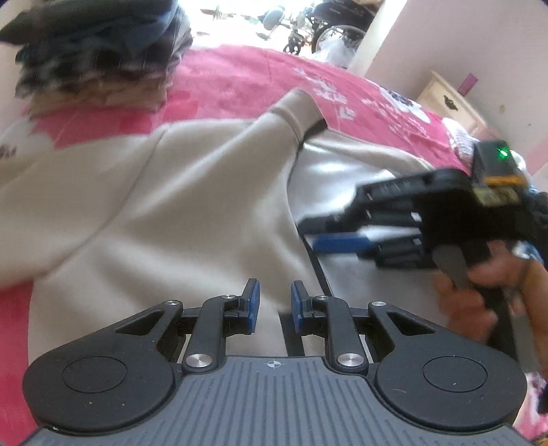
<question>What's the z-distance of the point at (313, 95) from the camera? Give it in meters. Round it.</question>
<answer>0.41 m</answer>
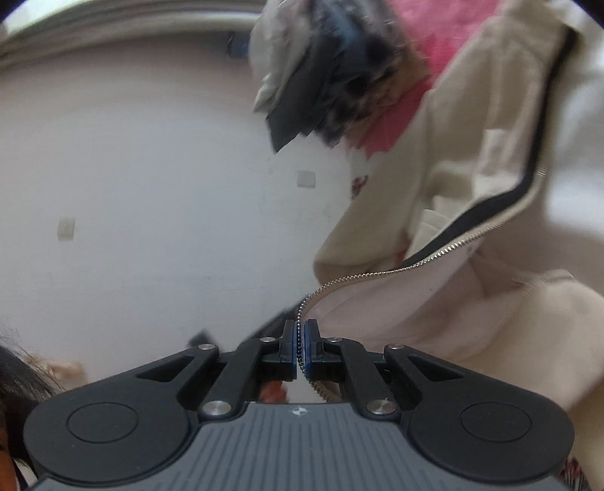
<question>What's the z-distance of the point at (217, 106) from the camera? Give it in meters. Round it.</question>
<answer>1.11 m</answer>
